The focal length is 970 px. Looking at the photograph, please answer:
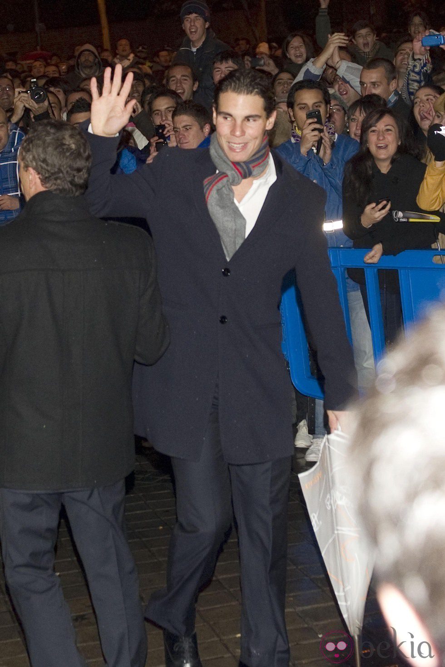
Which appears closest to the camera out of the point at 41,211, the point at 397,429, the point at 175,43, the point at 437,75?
the point at 397,429

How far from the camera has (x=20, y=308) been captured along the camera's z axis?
3.32m

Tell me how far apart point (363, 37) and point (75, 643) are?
9.30 meters

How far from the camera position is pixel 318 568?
16.4 feet

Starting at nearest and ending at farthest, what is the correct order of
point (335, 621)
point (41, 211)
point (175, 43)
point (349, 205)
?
point (41, 211) < point (335, 621) < point (349, 205) < point (175, 43)

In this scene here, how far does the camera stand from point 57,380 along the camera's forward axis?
133 inches

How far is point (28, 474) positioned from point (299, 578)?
78.3 inches

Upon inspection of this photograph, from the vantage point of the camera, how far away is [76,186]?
3416 millimetres

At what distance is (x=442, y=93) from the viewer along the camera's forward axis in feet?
24.1

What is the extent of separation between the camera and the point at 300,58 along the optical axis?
36.3 feet

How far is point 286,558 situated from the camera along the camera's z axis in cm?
401

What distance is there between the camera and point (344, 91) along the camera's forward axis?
31.4ft

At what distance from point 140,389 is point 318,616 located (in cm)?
142

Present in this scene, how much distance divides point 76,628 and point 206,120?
4.30m

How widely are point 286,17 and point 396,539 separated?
31.0 m

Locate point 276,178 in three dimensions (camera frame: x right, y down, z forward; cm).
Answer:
(21, -62, 385)

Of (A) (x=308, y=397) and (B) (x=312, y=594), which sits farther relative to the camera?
(A) (x=308, y=397)

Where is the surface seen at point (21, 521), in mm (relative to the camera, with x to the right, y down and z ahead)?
(-705, 660, 3395)

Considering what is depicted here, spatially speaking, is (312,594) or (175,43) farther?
(175,43)

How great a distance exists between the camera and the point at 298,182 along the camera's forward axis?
3.85 meters

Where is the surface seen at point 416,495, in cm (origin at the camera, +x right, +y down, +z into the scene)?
(21, 18, 107)

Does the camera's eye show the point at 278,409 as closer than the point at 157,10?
Yes

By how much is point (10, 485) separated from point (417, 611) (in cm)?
249
